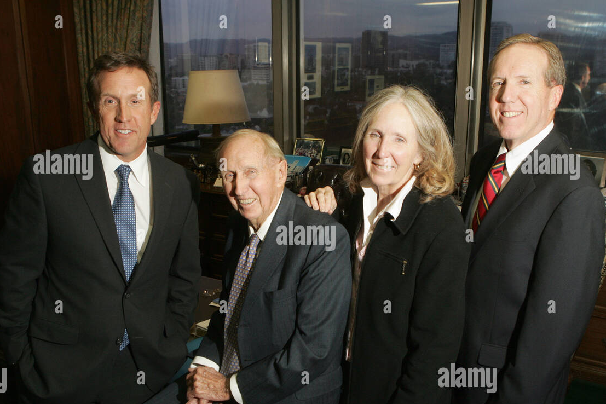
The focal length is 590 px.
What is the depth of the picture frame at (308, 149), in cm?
468.4
